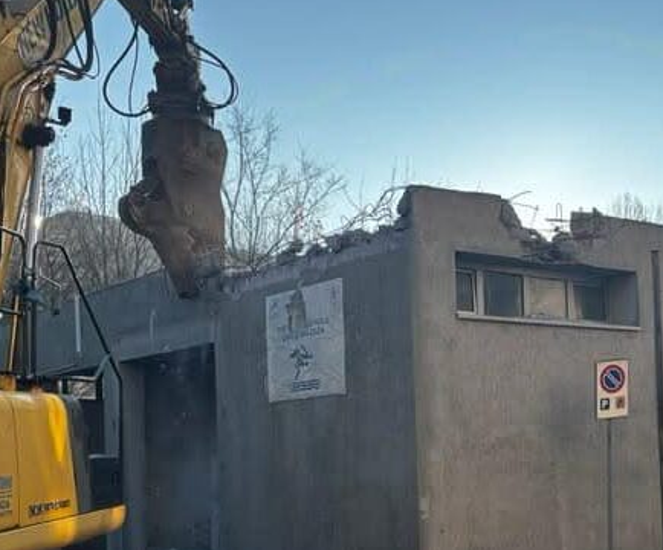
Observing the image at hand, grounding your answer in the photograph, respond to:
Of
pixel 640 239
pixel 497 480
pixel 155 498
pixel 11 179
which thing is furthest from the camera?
pixel 155 498

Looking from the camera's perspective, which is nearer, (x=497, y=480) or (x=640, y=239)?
(x=497, y=480)

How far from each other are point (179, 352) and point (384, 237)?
4.49 meters

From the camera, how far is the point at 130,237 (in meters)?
26.0

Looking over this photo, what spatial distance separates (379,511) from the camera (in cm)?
1040

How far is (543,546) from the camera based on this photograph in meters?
10.9

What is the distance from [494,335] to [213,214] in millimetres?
3980

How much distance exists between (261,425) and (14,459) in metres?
6.01

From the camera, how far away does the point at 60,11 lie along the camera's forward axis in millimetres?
8165

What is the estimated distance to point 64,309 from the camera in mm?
17671

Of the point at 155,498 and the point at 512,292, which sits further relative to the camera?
the point at 155,498

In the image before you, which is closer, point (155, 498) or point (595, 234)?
point (595, 234)

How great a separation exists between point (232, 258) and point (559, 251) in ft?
12.8

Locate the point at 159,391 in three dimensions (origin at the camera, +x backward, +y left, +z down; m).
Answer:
(-16.82, 2.61, 1.77)

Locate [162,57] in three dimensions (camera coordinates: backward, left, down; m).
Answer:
(-11.79, 1.76, -2.26)

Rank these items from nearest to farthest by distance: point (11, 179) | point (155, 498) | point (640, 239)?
point (11, 179)
point (640, 239)
point (155, 498)

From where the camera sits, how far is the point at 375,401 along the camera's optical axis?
34.8 feet

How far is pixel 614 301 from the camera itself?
12585 mm

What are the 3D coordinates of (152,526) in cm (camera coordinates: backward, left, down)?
(-1730, 283, 395)

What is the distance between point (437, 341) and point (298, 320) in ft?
5.73

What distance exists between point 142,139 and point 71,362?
225 inches

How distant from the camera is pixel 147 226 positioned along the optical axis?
42.2 feet

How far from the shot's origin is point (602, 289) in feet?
41.6
